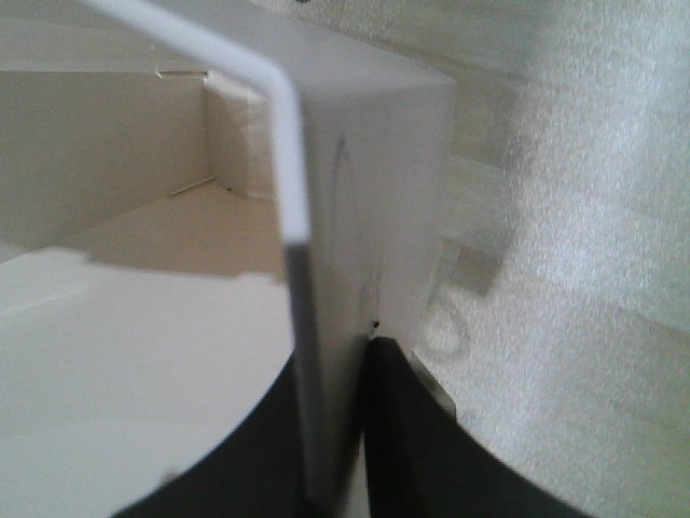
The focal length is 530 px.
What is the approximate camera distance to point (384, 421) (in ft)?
0.29

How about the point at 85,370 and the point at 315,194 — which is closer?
the point at 315,194

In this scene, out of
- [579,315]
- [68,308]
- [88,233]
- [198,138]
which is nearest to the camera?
[68,308]

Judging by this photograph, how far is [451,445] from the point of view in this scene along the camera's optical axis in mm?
77

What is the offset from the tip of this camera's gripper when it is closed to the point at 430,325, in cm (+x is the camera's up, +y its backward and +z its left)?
(-13.0, -89.1, -15.5)

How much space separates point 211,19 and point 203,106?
515 mm

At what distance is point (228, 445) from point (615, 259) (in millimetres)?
671

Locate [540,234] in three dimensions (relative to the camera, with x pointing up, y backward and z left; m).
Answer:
(0.008, -0.696, -0.248)

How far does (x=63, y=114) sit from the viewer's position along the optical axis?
38.9 centimetres

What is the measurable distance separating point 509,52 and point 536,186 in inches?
6.75

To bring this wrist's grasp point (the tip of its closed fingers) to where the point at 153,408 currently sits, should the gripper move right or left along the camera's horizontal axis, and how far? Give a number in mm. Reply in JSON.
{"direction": "left", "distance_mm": 102}

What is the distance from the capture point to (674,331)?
70.2cm

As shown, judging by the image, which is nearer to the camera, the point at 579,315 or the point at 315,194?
the point at 315,194

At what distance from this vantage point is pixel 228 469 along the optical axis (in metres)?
0.07

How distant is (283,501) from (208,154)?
0.58 meters

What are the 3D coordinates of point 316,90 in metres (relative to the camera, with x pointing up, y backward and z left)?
(0.021, -0.076, 0.005)

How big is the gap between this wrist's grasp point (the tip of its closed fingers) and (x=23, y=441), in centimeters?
20.9

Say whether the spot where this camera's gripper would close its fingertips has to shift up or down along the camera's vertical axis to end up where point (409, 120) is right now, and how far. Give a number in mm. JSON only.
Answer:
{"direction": "up", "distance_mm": 60}

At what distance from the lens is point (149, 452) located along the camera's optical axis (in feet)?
0.82

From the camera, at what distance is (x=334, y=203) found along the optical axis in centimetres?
8.6

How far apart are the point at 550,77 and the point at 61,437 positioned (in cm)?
63.3

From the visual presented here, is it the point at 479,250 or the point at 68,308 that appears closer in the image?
the point at 68,308

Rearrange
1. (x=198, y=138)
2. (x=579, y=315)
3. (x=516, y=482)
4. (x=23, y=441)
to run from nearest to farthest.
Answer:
1. (x=516, y=482)
2. (x=23, y=441)
3. (x=198, y=138)
4. (x=579, y=315)

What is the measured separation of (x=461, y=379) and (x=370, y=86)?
113.3cm

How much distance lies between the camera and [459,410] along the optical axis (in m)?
1.19

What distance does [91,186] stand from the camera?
1.448 feet

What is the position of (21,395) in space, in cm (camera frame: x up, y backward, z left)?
(-7.8, -27.3, 16.6)
